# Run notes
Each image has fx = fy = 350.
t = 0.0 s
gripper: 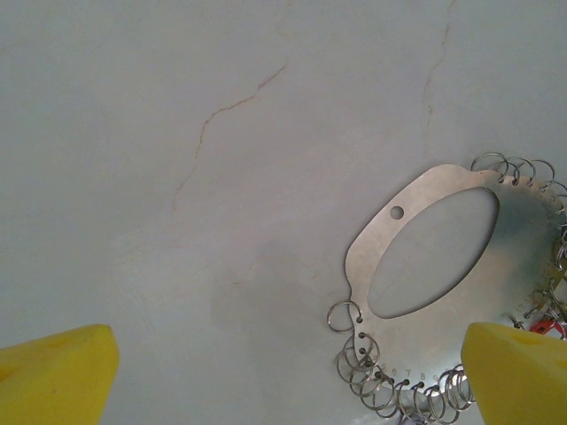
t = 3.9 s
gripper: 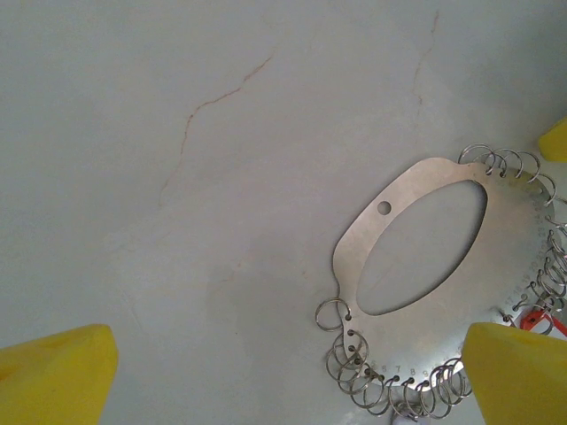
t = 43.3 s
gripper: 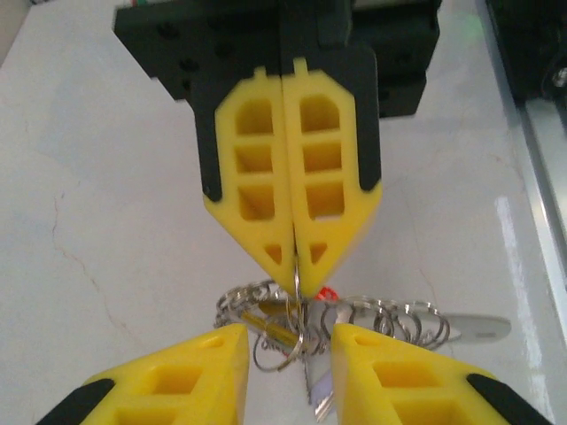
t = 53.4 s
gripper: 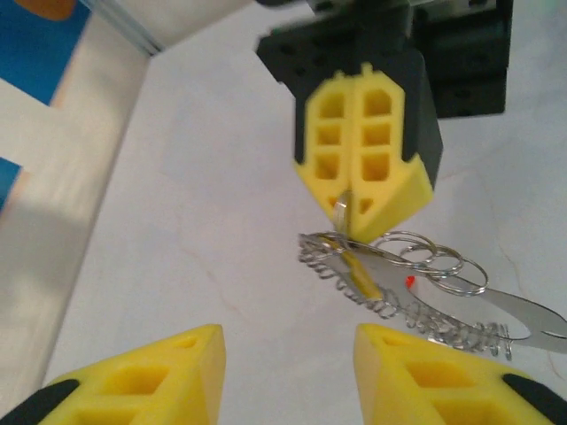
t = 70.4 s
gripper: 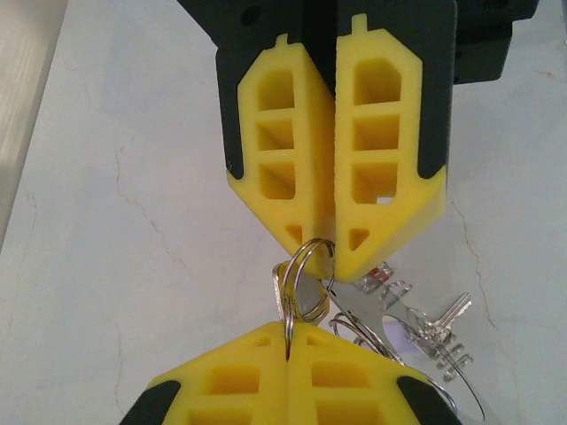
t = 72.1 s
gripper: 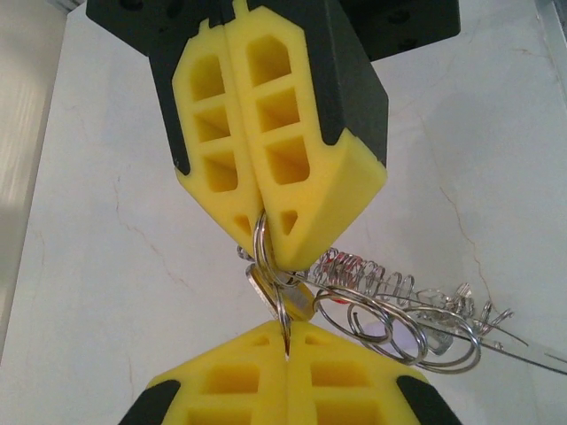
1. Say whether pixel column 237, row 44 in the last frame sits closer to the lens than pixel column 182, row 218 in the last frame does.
Yes.
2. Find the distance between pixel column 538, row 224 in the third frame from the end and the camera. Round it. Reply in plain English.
Depth: 27 cm.
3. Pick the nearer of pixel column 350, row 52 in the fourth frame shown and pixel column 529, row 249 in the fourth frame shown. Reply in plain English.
It's pixel column 350, row 52 in the fourth frame shown.
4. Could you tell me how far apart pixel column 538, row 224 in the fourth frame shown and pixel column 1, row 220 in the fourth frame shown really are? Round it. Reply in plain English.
It comes to 69 cm.
